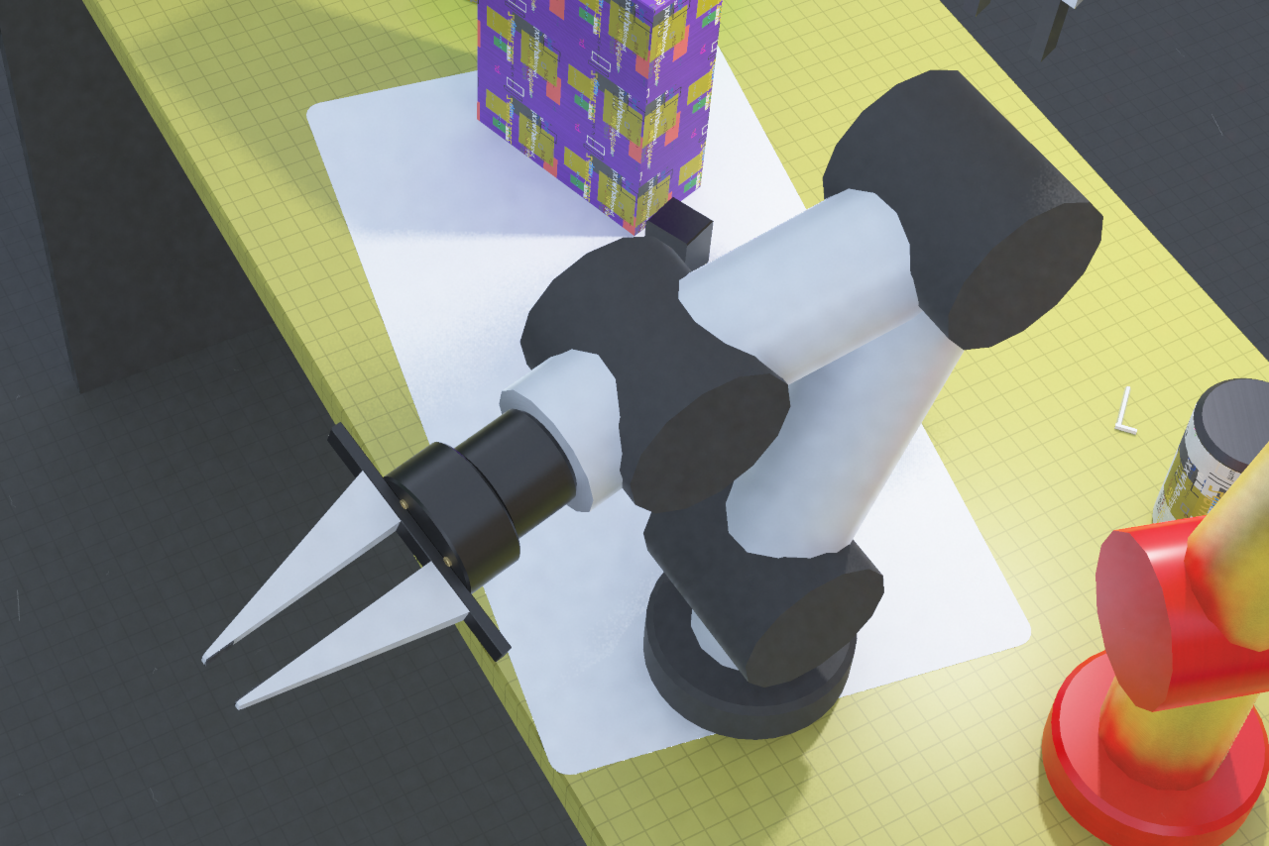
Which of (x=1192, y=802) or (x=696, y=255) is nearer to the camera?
(x=1192, y=802)

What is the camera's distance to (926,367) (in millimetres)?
1133

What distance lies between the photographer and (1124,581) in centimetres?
117.5

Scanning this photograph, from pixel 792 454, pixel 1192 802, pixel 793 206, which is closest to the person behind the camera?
pixel 792 454

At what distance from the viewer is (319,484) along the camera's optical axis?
2.379 m

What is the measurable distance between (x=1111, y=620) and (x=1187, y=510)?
0.636 feet

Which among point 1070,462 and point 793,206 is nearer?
point 1070,462

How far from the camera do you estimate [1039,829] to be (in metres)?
1.286

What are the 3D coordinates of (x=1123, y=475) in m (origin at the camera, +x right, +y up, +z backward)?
(0.312, -0.034, -1.444)

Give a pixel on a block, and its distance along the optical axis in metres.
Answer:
(682, 232), 1.490 metres

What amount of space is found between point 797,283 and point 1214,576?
250mm

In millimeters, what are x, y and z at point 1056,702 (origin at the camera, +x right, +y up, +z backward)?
(242, -161, -1300)

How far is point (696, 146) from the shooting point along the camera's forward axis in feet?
5.029

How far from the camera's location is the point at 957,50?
1676mm

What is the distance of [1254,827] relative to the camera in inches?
50.98

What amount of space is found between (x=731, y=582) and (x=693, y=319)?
0.194 metres

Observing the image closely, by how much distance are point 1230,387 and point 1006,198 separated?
35.8cm

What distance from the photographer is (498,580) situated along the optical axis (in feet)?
4.486
